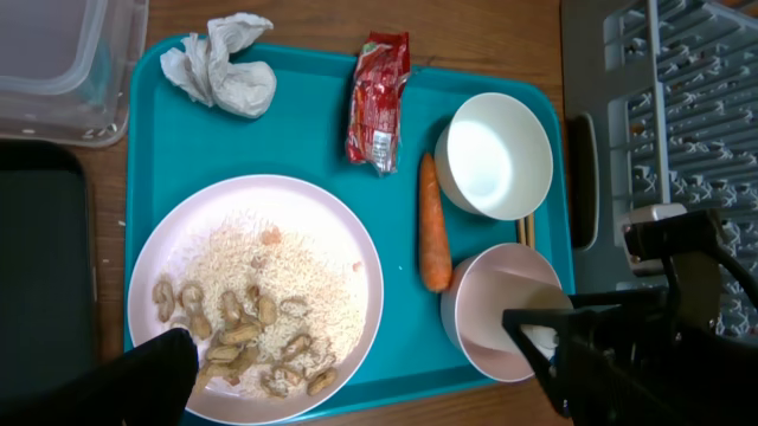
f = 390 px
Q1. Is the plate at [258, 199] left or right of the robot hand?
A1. left

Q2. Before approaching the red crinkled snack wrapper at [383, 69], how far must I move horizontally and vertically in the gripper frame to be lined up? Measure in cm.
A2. right by 0.3 cm; up by 3.7 cm

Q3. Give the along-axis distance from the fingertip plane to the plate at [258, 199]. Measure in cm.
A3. 20.9 cm

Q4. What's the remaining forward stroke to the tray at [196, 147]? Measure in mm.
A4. 225 mm

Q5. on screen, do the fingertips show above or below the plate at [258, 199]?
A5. below

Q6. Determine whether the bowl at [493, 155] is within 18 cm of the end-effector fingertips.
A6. no

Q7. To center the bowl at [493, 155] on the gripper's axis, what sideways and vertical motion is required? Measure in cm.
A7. right by 11.6 cm; down by 4.7 cm

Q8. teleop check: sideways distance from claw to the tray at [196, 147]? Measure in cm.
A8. left by 14.6 cm

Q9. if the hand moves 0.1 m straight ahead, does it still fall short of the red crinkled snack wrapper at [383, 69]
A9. yes

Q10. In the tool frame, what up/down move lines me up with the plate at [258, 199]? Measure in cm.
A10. down by 5.2 cm

